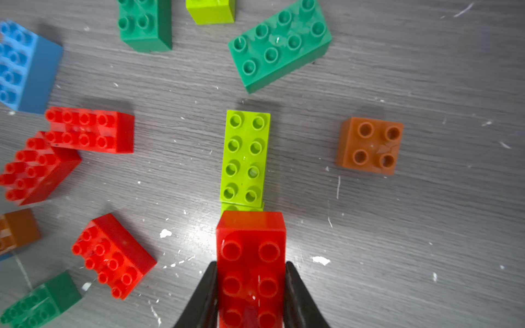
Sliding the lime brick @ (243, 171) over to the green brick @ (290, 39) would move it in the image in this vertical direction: up.
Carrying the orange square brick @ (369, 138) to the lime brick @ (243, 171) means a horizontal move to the left in the frame.
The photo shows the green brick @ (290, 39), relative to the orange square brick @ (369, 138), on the left.
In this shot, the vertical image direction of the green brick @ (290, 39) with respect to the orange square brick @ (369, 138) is up.
